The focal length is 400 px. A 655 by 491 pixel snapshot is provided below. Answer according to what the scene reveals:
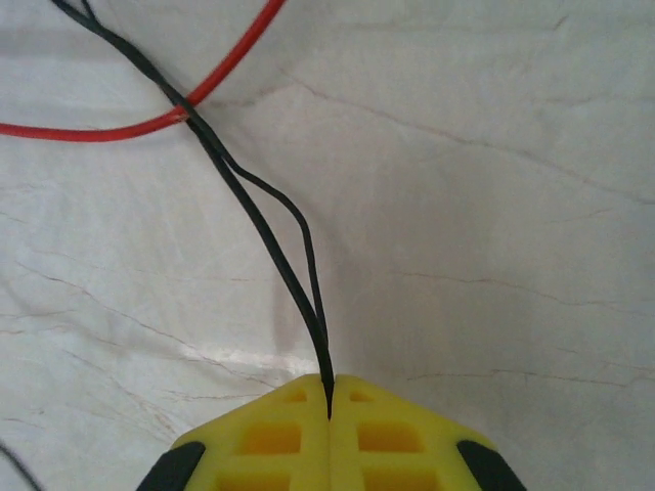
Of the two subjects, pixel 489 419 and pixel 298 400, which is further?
pixel 489 419

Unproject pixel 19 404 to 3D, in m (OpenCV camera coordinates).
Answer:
(-0.109, 0.057, 0.143)

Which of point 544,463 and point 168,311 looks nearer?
point 544,463

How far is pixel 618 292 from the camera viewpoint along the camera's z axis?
0.297 ft

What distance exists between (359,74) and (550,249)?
0.200 feet

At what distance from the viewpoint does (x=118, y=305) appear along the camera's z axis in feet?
0.412

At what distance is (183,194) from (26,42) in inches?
2.66

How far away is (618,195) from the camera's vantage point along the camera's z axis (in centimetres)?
8.8

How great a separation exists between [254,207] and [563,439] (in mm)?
98

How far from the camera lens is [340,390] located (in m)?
0.082

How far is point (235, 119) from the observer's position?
10.7 centimetres

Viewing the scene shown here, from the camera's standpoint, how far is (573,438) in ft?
0.321

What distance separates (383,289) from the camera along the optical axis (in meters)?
0.104

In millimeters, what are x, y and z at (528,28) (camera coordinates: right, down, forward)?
(45, -48, 87)

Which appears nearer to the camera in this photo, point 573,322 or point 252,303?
point 573,322

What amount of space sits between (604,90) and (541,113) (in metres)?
0.013

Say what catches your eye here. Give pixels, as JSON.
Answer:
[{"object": "red strand", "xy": [102, 134]}]

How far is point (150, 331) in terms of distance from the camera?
0.124 m
